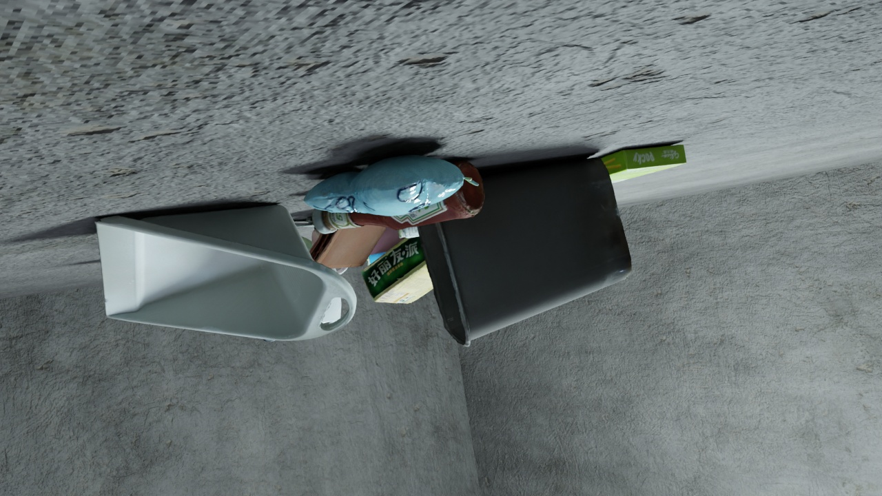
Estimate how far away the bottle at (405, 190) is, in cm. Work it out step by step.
Edges: (311, 207), (481, 178)
Actual span ~ 18.3 cm
Span in pixels = sqrt((481 - 311)**2 + (207 - 178)**2) = 172 px
Focal length ~ 630 px
Depth = focal length * actual span / span in pixels = 630 * 18.3 / 172 = 67.0 cm
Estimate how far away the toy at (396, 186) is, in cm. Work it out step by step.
Edges: (312, 208), (454, 164)
Actual span ~ 13.0 cm
Span in pixels = sqrt((454 - 312)**2 + (208 - 164)**2) = 149 px
Depth = focal length * actual span / span in pixels = 630 * 13.0 / 149 = 55.0 cm
